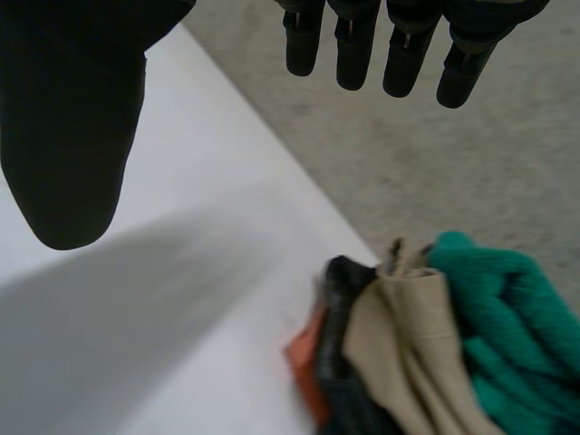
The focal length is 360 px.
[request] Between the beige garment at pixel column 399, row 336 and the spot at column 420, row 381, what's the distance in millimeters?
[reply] 31 millimetres
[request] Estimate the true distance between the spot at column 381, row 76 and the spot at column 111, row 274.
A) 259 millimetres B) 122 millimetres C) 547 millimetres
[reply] C
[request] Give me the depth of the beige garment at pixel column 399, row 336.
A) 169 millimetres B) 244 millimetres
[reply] B
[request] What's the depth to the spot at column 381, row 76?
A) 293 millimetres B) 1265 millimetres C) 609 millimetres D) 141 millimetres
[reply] C
